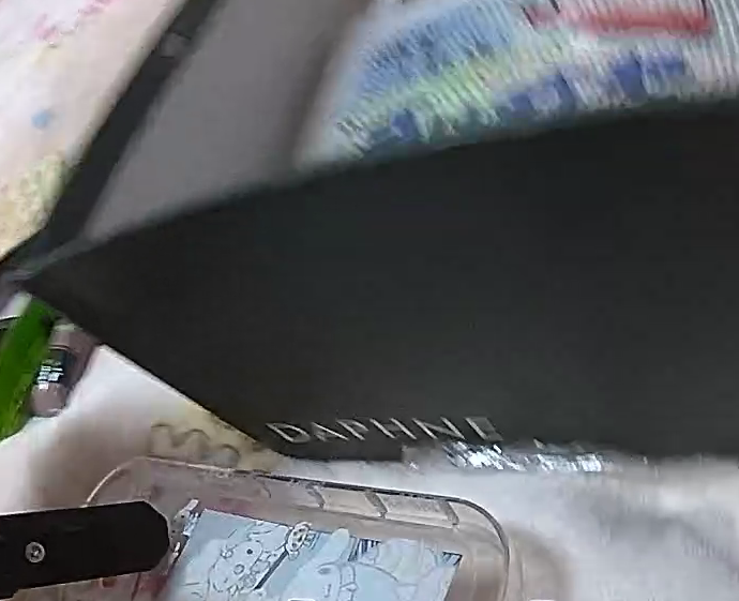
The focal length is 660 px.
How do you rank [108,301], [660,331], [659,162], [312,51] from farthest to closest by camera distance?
[312,51], [108,301], [660,331], [659,162]

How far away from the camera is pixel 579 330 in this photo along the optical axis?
4.25 inches

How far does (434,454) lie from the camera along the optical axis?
0.168 meters

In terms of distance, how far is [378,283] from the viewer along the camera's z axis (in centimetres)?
11.0

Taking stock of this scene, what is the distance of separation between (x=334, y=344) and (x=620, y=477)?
73 millimetres

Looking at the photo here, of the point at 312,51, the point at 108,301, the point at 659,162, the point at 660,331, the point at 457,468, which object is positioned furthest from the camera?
the point at 312,51

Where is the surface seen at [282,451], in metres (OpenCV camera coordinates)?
(-0.027, 0.045, 0.195)

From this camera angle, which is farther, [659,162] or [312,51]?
[312,51]

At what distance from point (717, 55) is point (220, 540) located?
0.631 feet

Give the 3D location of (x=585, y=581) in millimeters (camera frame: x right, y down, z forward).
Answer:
(46, 58, 125)

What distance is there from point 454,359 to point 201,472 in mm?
100

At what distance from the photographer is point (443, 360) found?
0.418 feet

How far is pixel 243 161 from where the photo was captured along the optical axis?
208 millimetres

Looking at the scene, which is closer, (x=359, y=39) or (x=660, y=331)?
(x=660, y=331)

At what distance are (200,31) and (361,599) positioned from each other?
0.175 meters

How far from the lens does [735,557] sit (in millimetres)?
116

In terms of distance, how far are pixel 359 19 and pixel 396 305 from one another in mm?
194

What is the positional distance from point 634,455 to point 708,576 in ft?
0.116

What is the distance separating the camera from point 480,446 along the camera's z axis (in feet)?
0.522

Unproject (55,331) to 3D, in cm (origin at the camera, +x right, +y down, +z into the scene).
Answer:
(-15.4, 0.9, 29.9)

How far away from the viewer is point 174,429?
21.6 centimetres

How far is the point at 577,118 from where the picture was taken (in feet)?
0.240

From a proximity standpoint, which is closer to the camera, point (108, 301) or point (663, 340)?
point (663, 340)
